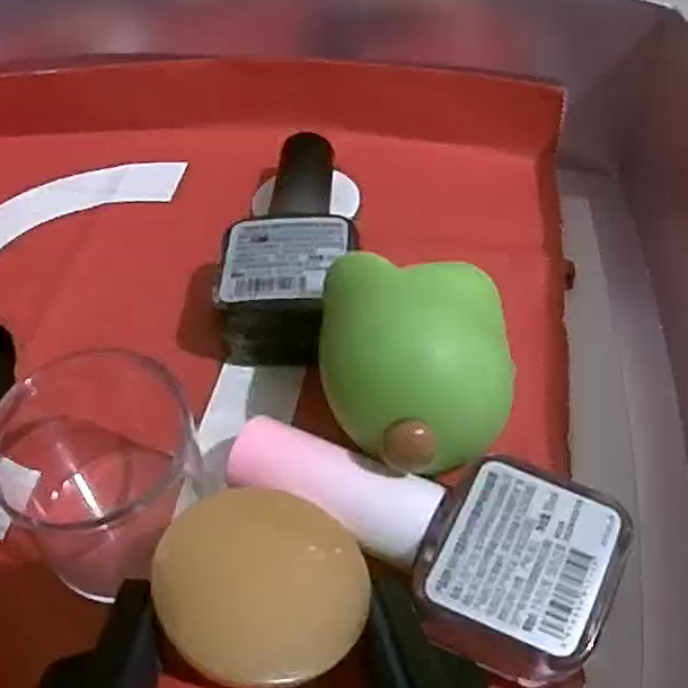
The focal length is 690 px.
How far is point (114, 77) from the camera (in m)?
0.212
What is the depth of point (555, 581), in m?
0.106
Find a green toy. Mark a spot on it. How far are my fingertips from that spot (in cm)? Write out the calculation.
Where the fingertips would meet: at (265, 614), depth ≈ 12.9 cm
Green toy: at (416, 367), depth ≈ 12.0 cm
Forward = object depth − fingertip depth = 12.0 − 12.9 = -0.9 cm
Right of the fingertips ≈ 2.7 cm
Down from the fingertips ≈ -4.7 cm
Distance = √(forward² + right² + down²) = √((-0.9)² + 2.7² + (-4.7)²) = 5.5 cm
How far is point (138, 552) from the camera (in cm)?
12.4
